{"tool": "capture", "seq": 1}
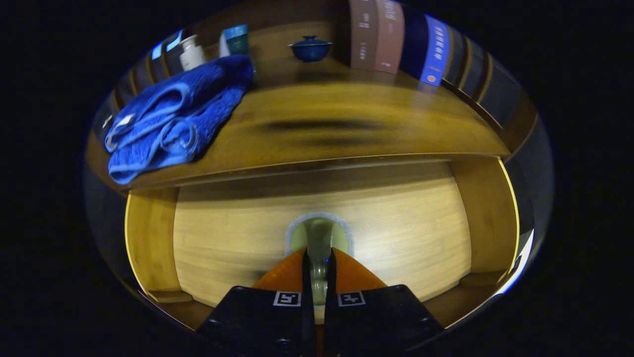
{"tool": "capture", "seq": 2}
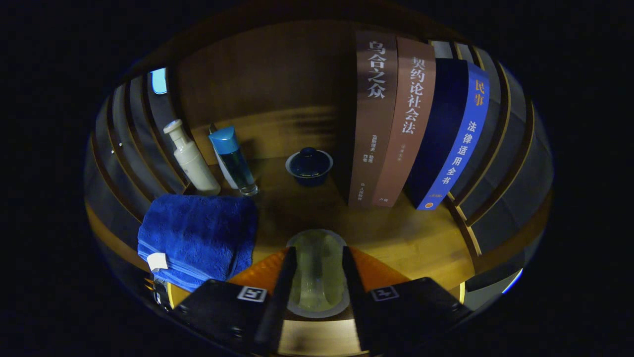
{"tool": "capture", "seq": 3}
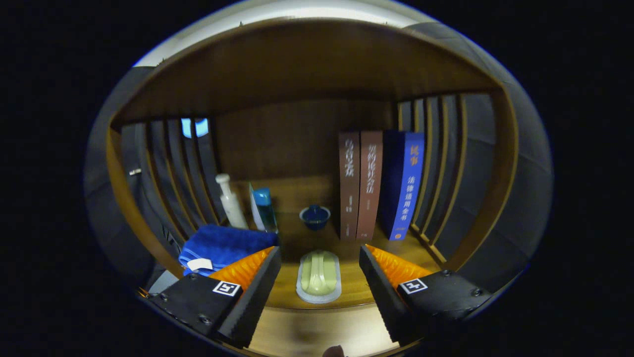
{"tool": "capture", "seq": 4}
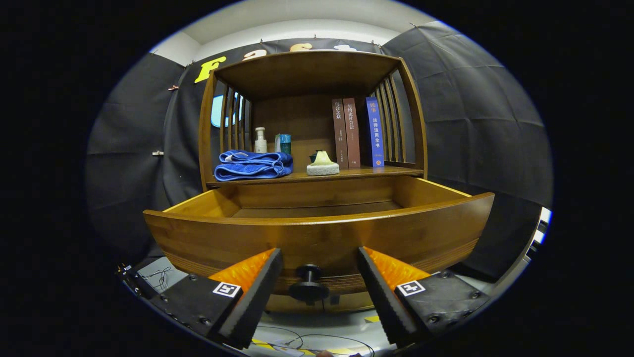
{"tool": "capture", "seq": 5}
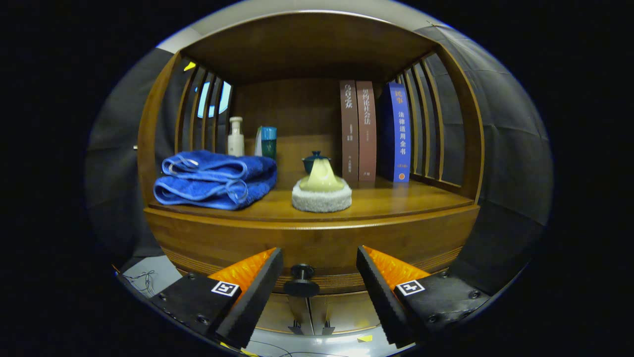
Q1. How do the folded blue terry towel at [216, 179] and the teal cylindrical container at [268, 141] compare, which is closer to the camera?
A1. The folded blue terry towel

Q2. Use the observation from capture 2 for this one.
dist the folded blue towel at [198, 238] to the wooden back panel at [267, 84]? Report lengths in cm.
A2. 28.9 cm

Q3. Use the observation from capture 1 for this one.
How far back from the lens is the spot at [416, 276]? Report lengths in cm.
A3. 15.1 cm

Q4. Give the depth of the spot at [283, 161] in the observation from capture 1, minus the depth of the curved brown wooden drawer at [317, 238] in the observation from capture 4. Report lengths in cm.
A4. -4.3 cm

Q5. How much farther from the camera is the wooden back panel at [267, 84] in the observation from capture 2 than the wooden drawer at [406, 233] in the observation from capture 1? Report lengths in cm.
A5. 3.8 cm

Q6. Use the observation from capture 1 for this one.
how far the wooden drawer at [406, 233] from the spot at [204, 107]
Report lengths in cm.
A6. 26.7 cm

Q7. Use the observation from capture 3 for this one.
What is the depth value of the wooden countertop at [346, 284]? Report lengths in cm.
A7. 23.2 cm

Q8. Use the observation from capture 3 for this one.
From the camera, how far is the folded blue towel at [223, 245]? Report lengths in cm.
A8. 25.0 cm

